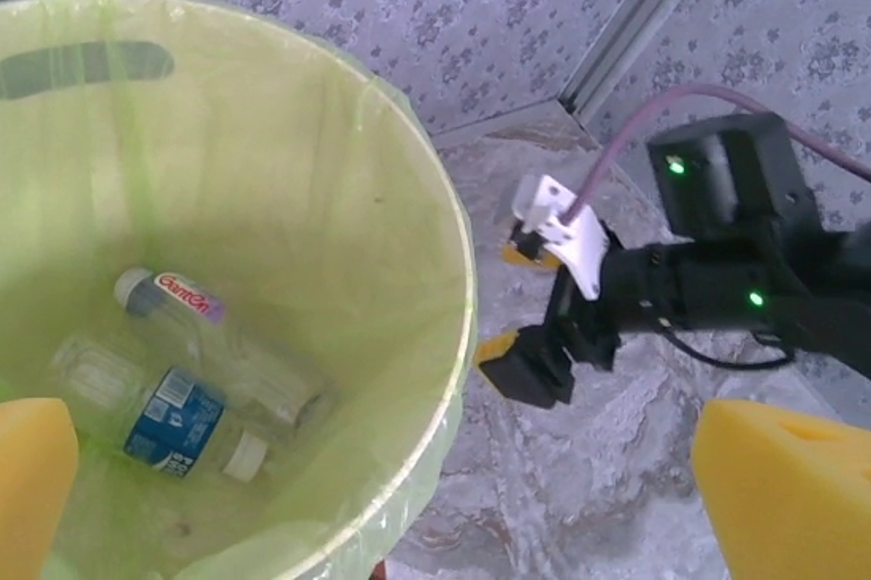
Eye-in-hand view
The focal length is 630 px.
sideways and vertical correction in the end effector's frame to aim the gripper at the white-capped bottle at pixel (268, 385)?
left: 73 mm, then down: 212 mm
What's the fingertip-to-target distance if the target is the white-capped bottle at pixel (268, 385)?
~332 mm
